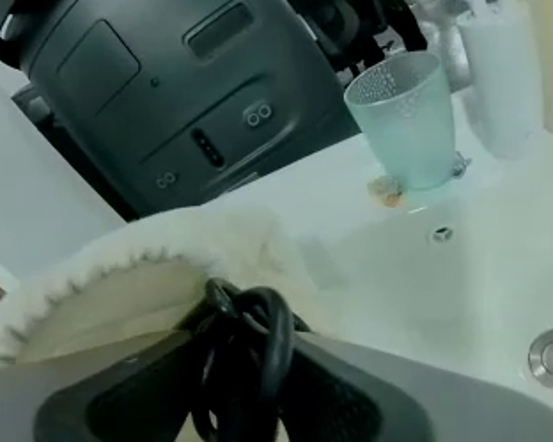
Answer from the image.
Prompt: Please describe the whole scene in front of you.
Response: You are looking at a white sink and its surround, seen at a tilt, with a translucent pale green cup and a whitish container standing near the edge. A large dark case-like object with recessed panels stands behind on the left. In the foreground are a cream-coloured fabric-like item with a gathered edge and the dark and grey parts of your gripper.

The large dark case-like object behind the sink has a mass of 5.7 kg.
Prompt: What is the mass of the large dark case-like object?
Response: 5.7 kg

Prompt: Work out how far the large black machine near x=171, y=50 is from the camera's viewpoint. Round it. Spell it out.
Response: Thirty-eight centimetres.

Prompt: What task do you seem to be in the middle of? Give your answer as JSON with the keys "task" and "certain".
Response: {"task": "working at a sink, possibly handling an item on or near the counter", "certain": false}

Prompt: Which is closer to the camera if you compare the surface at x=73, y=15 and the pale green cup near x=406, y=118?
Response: The pale green cup near x=406, y=118.

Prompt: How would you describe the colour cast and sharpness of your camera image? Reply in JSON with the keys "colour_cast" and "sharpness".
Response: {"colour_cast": "greenish", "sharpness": "somewhat soft"}

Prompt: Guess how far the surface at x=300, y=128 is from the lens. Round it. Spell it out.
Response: Forty-eight centimetres.

